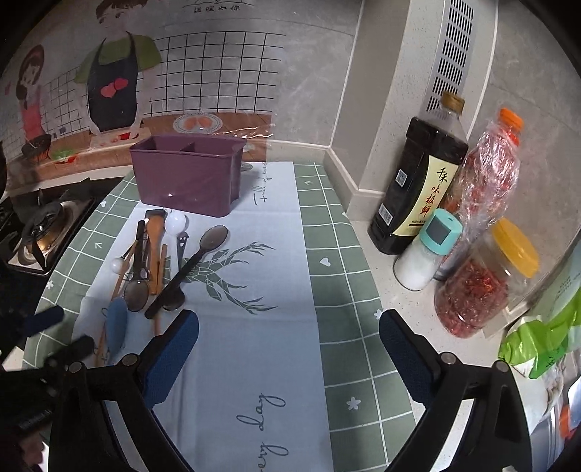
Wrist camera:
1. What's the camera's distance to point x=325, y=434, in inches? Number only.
5.6
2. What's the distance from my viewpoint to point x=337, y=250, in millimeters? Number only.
321
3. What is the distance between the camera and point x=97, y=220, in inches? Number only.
10.9
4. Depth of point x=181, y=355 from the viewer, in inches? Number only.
3.2
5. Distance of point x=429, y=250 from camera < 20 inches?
yes
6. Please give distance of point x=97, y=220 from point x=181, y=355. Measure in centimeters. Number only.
35.3
